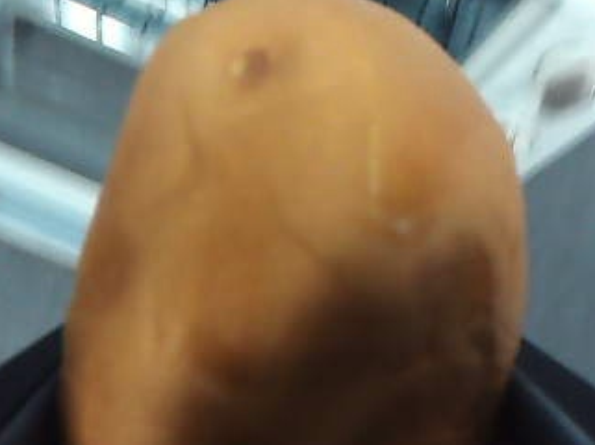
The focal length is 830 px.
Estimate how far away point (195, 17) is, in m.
0.10
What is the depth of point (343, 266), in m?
0.08
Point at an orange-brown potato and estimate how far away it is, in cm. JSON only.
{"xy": [291, 342], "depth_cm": 8.3}
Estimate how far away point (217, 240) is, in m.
0.09
